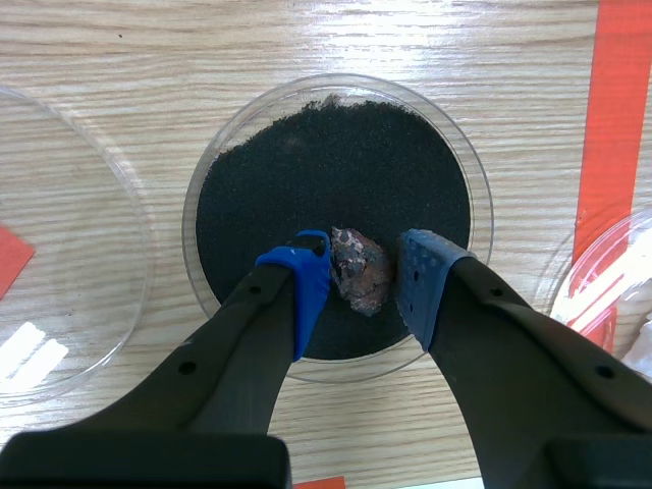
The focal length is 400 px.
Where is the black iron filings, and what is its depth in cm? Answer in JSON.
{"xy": [336, 163], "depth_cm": 12.0}
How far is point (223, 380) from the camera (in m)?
0.076
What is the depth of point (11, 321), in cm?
12.1
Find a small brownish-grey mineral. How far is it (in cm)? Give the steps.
Location: (360, 268)
Opposite edges: (332, 272), (392, 270)
Apparent span = √((392 − 332)² + (272 − 270)²) = 60 px
Real span ≈ 2.1 cm
Distance = focal length × real span ÷ apparent span = 400 × 2.1 ÷ 60 = 14.0 cm
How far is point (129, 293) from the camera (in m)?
0.123
